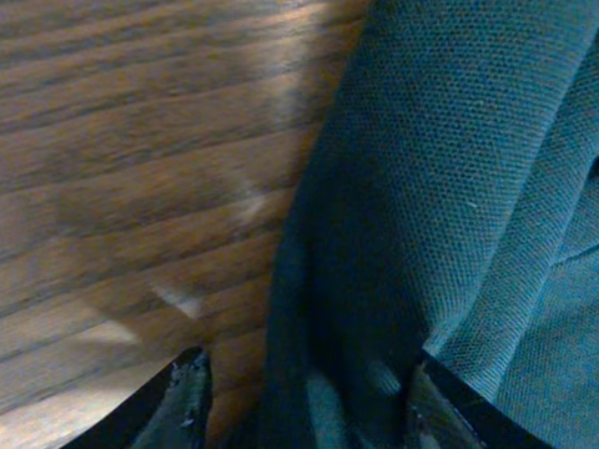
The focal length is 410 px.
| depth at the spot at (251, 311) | 0.099 m |
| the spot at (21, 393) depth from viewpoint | 0.088 m |
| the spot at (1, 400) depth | 0.087 m |
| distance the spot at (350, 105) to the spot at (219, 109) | 0.027 m |
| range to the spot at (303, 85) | 0.088 m |
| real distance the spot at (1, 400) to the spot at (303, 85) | 0.094 m |
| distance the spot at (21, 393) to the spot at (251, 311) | 0.052 m |
